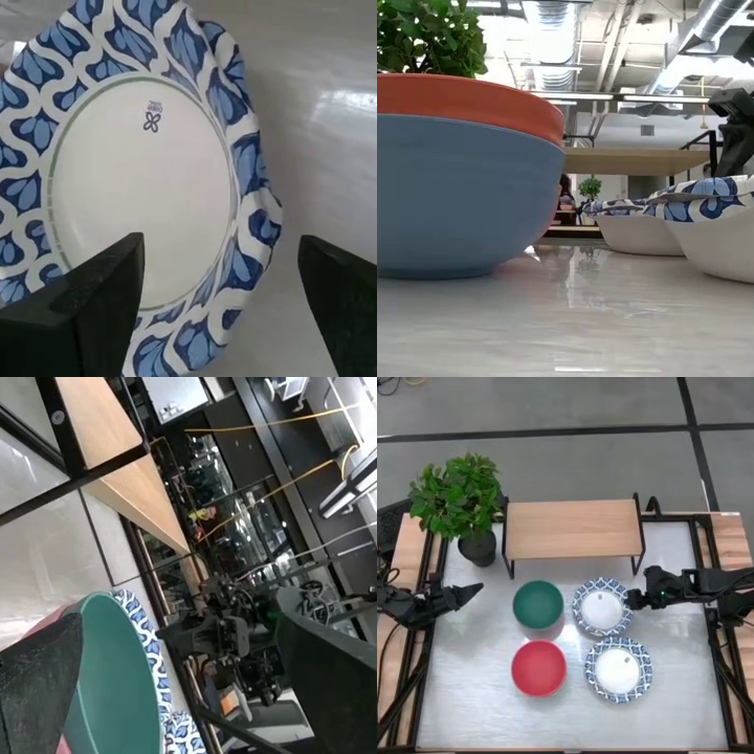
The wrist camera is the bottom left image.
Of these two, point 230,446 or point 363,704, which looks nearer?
point 363,704

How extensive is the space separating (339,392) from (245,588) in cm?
337.9

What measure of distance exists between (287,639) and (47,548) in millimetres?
367

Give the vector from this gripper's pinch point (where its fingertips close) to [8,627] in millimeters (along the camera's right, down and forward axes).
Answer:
(-154, 34, 167)

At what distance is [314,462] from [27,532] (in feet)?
11.461

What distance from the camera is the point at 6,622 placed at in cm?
27.7

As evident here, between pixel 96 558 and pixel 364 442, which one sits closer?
pixel 96 558

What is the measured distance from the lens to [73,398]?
0.189m

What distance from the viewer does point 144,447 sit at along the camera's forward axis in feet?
0.546

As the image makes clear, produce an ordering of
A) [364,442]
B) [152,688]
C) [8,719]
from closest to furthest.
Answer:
[8,719] < [152,688] < [364,442]

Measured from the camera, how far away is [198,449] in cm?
326.3

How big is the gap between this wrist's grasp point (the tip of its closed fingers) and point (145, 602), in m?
0.637

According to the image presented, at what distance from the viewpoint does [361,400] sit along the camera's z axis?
3.082 metres

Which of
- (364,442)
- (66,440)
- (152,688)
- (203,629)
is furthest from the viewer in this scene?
(364,442)

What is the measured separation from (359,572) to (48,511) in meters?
3.441

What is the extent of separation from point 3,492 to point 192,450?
308.3cm

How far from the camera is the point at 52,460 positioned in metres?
0.536

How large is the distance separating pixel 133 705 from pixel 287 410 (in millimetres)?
3694

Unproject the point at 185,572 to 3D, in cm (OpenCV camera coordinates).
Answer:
(-2.2, 4.0, 199.8)

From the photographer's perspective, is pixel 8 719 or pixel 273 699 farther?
pixel 273 699

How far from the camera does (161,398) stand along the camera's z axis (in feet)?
9.594

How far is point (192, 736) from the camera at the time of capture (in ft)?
1.808

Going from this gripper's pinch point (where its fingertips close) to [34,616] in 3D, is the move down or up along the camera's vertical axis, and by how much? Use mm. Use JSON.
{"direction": "down", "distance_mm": 30}

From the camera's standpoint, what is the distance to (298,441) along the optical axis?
3429mm

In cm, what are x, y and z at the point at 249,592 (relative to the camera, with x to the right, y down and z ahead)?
(10.0, 4.5, 58.2)

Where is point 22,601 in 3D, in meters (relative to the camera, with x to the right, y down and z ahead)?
(-0.161, 0.035, 0.312)

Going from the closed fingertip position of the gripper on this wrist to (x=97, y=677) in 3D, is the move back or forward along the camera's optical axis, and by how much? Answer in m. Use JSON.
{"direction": "forward", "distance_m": 0.169}
